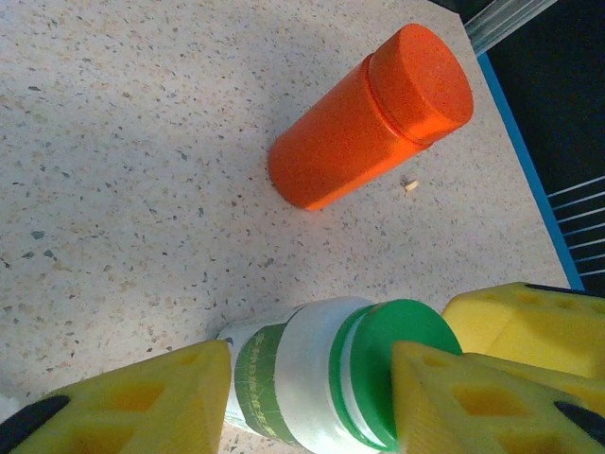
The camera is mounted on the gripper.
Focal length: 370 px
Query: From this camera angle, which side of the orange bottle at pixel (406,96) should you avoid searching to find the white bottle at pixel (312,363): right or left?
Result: right
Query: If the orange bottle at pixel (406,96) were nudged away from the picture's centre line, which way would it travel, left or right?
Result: right
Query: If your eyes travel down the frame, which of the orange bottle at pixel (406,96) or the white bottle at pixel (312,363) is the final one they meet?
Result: the white bottle
